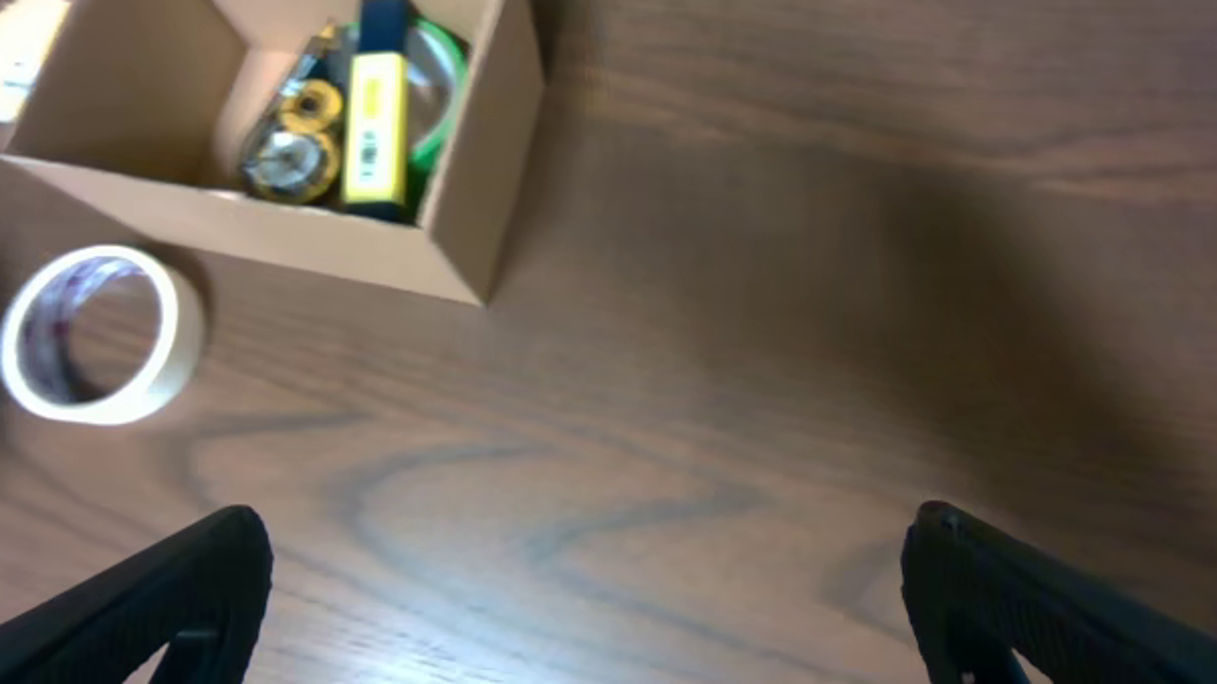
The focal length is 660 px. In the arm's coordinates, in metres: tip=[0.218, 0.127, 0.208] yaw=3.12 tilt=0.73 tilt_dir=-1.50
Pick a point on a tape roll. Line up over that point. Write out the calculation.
Tape roll: pixel (35, 368)
Where the gripper would land: (622, 532)
Error right in the picture ≈ -0.297 m
Error up in the picture ≈ 0.078 m
Picture right, in the arm's axes = (cos(yaw), sin(yaw)) = (cos(3.12), sin(3.12)) = (-1.000, 0.022)
Picture up, in the arm's axes = (-sin(yaw), cos(yaw)) = (-0.022, -1.000)
Move = error right × picture right + error up × picture up = -0.297 × (-1.000, 0.022) + 0.078 × (-0.022, -1.000) = (0.295, -0.085) m
Target = tip + move = (0.218, 0.127) + (0.295, -0.085) = (0.513, 0.042) m
Length of the move = √(0.295² + (-0.085)²) = 0.307 m
Lined up already (within 0.02 m)? 0.307 ≥ 0.02, so no
